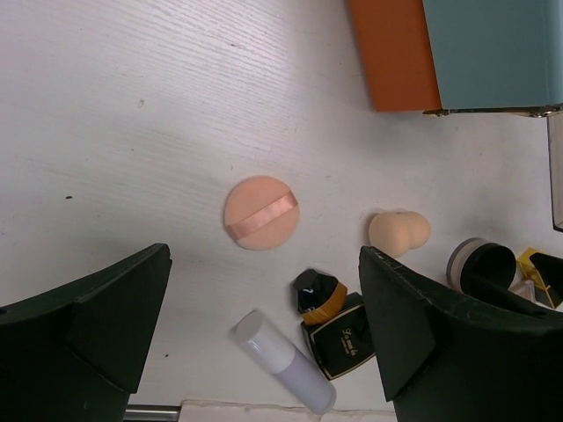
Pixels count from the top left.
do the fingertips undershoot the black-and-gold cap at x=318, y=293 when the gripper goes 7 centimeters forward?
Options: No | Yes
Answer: No
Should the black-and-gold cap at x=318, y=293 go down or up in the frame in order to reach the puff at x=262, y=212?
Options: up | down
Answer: up
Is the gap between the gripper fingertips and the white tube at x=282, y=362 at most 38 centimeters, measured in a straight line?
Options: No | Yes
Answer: Yes
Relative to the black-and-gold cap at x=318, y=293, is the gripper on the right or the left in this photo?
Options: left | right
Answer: left
